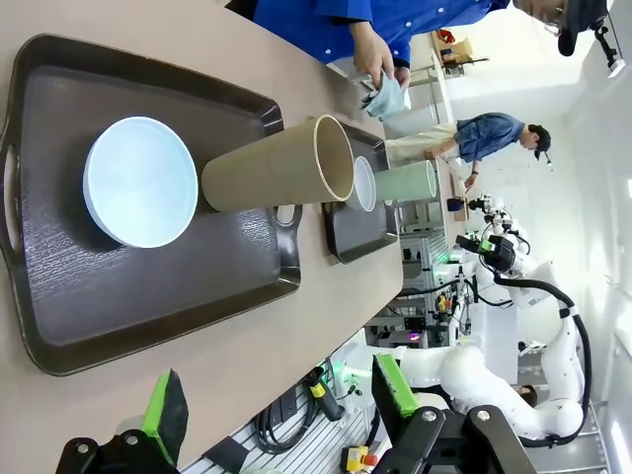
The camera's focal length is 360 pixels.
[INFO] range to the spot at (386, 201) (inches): 38.2
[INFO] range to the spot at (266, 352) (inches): 19.2
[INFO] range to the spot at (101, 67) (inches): 11.1
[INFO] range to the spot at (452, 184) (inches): 101.5
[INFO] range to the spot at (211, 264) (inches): 16.2
